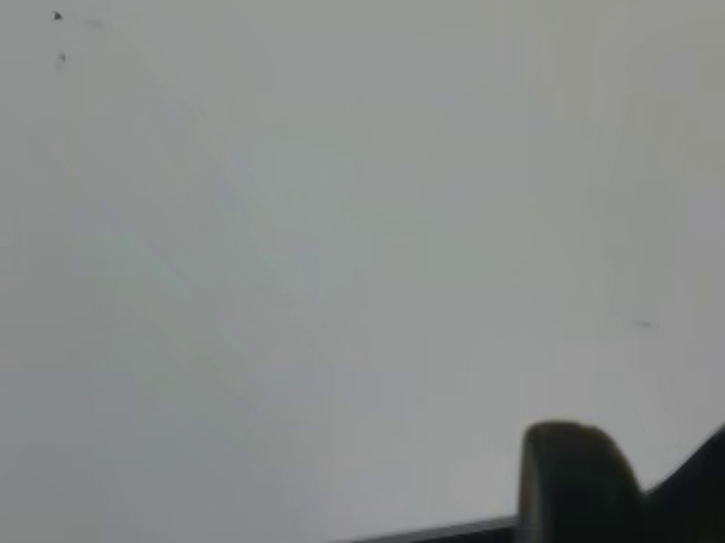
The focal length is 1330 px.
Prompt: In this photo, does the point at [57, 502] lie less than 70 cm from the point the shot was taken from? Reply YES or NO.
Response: YES

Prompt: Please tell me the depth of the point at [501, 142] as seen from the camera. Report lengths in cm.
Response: ~54.1 cm

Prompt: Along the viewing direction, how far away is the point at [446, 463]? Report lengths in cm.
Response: ~49.1 cm

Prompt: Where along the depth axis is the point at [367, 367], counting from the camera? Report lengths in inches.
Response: ~19.8 in

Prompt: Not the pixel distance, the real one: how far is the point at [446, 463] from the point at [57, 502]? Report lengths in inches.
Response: ~5.6 in

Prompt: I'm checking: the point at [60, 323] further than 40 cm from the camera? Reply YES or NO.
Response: YES

